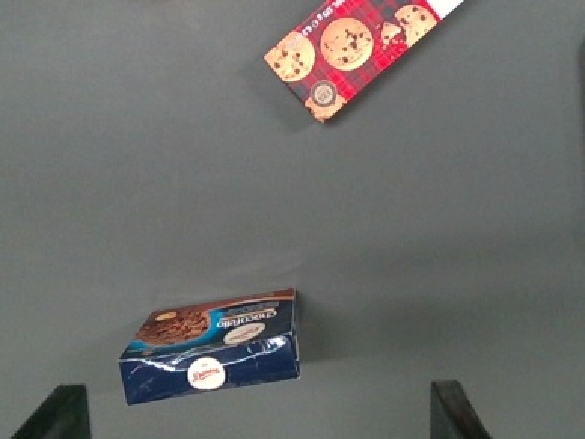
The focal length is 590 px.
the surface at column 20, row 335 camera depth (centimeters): 58
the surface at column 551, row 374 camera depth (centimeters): 58
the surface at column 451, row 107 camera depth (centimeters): 52
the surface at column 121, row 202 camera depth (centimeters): 55
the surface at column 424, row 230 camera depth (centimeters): 55
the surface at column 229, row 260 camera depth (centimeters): 56
